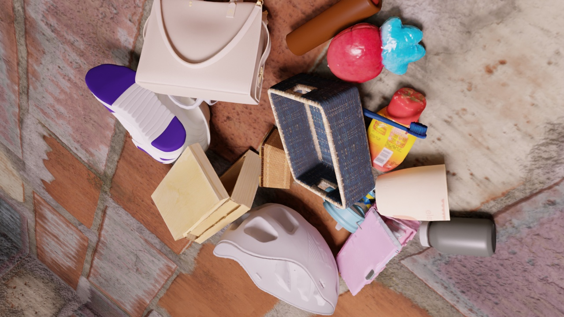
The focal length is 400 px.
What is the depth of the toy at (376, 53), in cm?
55.1
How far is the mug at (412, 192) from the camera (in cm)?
64.2
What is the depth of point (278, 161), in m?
0.737
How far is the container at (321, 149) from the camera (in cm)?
64.3
